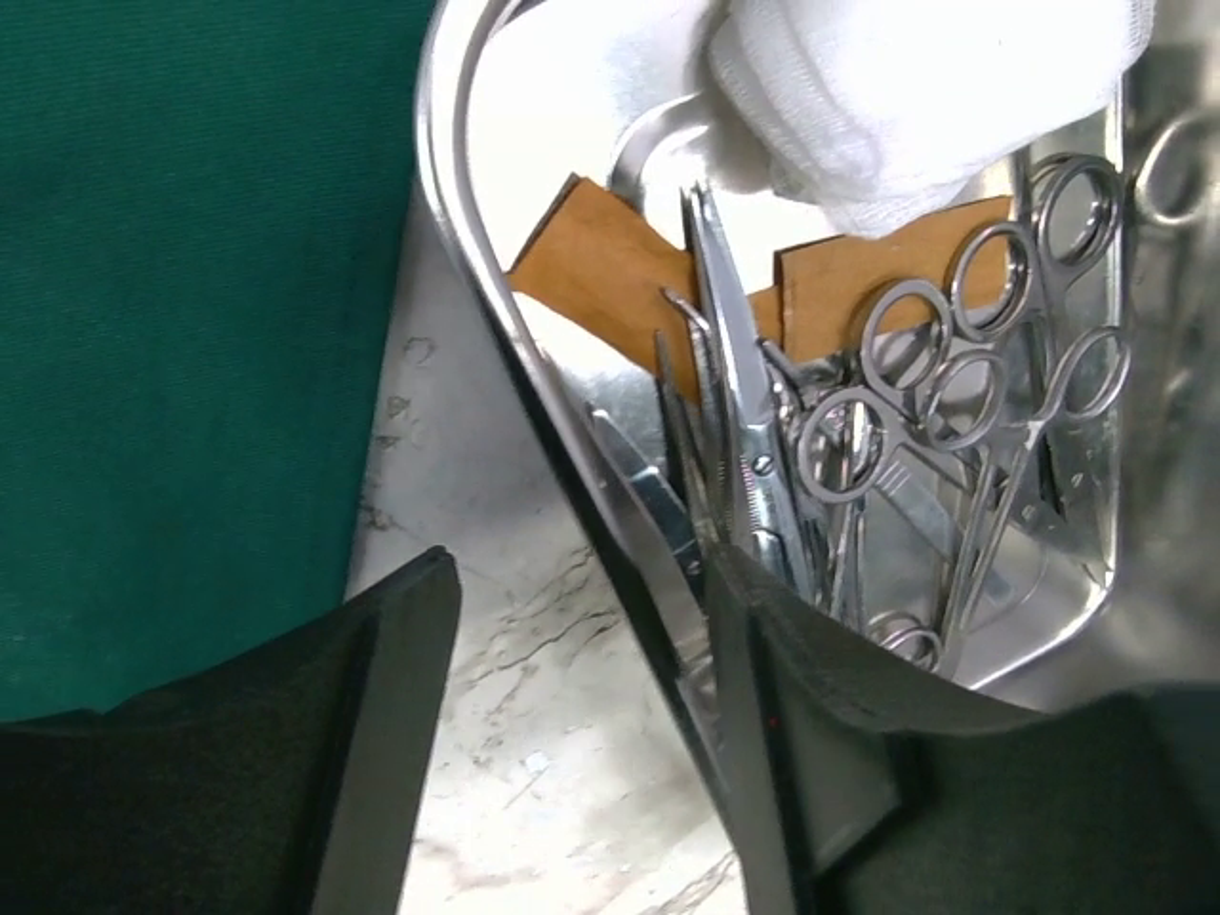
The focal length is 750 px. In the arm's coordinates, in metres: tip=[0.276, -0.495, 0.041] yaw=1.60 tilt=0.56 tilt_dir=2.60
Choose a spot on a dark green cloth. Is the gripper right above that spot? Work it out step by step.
Dark green cloth: at (204, 153)
Going straight down, the gripper lands at: (555, 516)
Gap right in the image ≈ -0.055 m
Gap up in the image ≈ 0.076 m
Image right, in the arm's axes = (cos(yaw), sin(yaw)) = (cos(1.60), sin(1.60)) = (-0.029, 1.000)
Image up, in the arm's axes = (-sin(yaw), cos(yaw)) = (-1.000, -0.029)
Move = gap right × image right + gap up × image up = -0.055 × (-0.029, 1.000) + 0.076 × (-1.000, -0.029) = (-0.074, -0.057) m
Goal = tip + move = (0.276, -0.495) + (-0.074, -0.057) = (0.202, -0.552) m
Length of the move = √((-0.074)² + (-0.057)²) = 0.093 m
Lined up (within 0.02 m)? 0.093 ≥ 0.02, so no
